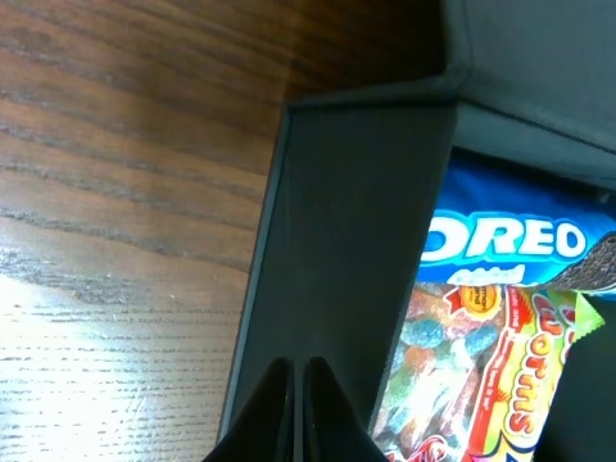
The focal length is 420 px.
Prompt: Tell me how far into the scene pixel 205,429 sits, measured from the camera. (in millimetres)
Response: Estimated at 167 millimetres.

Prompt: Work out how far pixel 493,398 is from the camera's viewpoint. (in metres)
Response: 0.185 metres.

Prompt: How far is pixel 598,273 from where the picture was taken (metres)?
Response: Close to 0.171 metres.

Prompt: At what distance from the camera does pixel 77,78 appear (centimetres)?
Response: The camera is 11.8 centimetres from pixel 77,78.

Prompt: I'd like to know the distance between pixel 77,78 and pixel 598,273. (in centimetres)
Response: ~20.2 centimetres

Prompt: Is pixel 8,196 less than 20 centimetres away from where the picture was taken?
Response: Yes.

